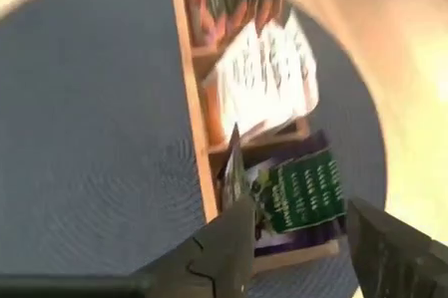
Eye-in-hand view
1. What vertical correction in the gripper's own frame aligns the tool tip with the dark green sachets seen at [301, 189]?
0.028 m down
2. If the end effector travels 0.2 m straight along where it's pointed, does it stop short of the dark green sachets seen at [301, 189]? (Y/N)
N
